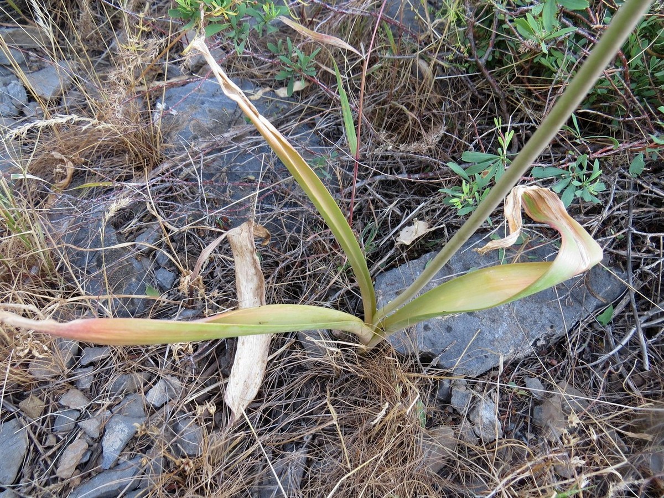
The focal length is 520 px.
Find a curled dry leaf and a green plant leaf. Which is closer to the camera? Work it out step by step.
Curled dry leaf: at (248, 299), depth ≈ 52.9 cm
Green plant leaf: at (302, 179), depth ≈ 41.1 cm
Depths: 41.1 < 52.9
Answer: green plant leaf
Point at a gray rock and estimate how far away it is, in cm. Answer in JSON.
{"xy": [497, 321], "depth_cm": 54.2}
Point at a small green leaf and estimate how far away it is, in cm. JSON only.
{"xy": [346, 113], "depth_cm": 47.3}
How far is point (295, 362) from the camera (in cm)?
52.1
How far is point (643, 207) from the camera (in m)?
0.546
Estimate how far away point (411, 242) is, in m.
0.580
